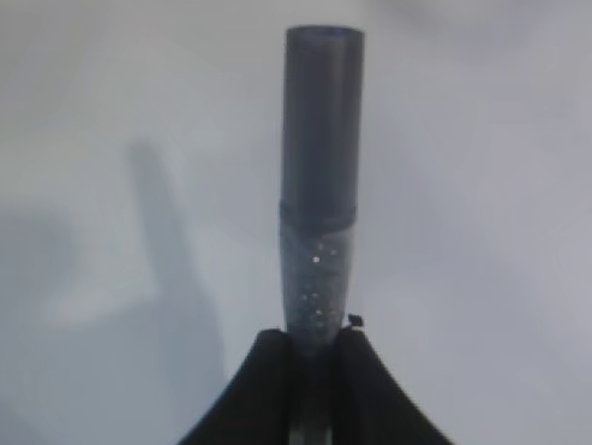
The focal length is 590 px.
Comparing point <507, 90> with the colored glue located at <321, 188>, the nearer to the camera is the colored glue located at <321, 188>.
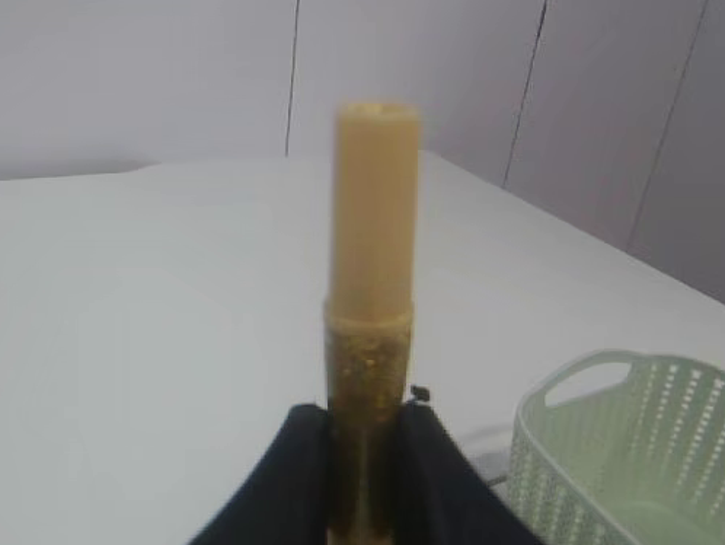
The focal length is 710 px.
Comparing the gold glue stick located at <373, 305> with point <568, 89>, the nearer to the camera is the gold glue stick located at <373, 305>.
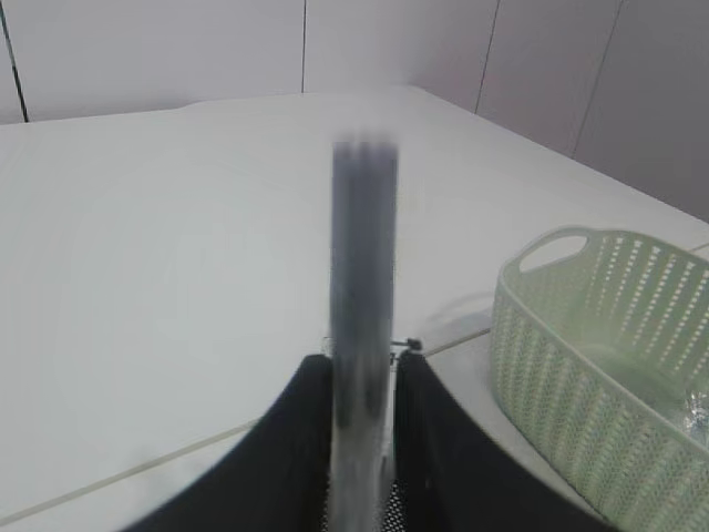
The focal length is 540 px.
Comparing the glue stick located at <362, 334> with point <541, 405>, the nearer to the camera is the glue stick located at <362, 334>.
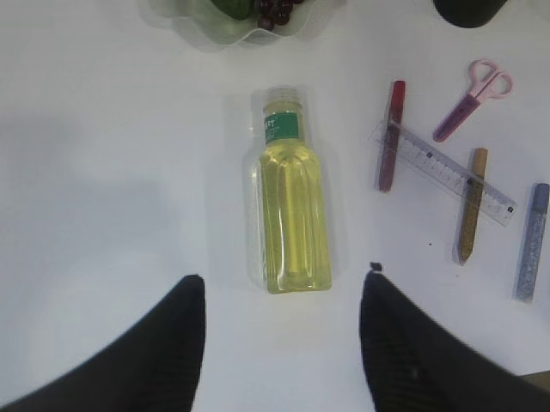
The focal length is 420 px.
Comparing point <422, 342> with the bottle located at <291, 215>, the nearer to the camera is point <422, 342>.
